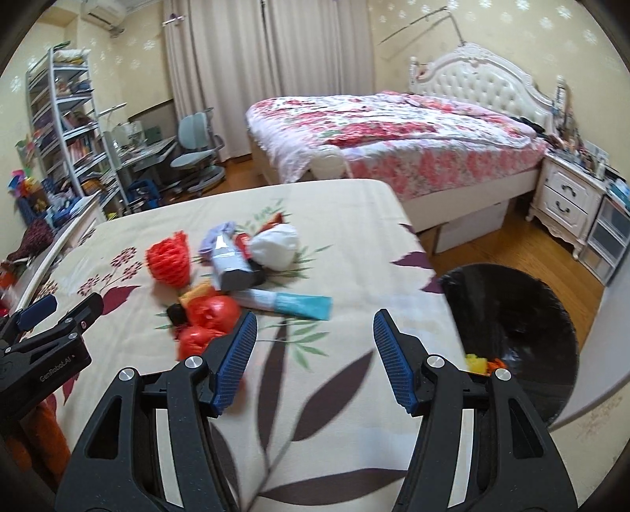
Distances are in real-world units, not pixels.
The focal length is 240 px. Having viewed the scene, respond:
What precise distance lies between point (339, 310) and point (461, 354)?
0.116 meters

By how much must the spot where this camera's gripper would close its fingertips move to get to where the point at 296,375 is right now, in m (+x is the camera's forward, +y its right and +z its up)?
(0.035, -0.016, -0.054)

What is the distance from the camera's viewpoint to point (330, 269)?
0.819ft

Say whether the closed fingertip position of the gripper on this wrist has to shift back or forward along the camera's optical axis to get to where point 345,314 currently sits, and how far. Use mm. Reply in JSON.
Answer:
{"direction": "forward", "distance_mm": 76}

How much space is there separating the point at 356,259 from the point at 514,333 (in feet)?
1.095

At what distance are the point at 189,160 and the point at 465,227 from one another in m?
2.293

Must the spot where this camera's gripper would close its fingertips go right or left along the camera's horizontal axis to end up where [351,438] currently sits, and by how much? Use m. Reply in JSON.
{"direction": "right", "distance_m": 0.022}

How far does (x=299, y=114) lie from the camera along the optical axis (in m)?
1.138

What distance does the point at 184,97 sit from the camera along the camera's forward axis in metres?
1.976

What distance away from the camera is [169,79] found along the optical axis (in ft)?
5.974

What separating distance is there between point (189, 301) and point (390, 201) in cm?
30.4

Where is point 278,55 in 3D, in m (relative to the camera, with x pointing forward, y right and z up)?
(2.060, -0.426, 2.257)

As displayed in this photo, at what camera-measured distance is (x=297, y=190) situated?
0.404 meters

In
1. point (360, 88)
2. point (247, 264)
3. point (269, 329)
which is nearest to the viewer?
point (269, 329)

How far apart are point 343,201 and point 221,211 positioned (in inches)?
7.90

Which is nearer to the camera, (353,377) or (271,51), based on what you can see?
(353,377)

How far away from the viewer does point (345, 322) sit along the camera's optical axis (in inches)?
7.82

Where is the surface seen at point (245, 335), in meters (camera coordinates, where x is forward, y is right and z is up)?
(0.101, -0.031, -0.036)

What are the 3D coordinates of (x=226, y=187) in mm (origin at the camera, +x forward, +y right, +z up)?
(2158, -850, 636)

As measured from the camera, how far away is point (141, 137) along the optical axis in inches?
77.85

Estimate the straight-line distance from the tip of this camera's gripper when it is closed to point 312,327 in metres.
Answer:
0.073

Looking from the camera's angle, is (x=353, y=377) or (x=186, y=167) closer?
(x=353, y=377)

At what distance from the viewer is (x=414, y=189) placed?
2.535 feet

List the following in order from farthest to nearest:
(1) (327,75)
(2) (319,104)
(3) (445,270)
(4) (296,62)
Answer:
(1) (327,75) → (4) (296,62) → (2) (319,104) → (3) (445,270)

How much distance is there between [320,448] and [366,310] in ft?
0.402

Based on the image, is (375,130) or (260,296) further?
(375,130)

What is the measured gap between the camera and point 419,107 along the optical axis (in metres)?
1.553
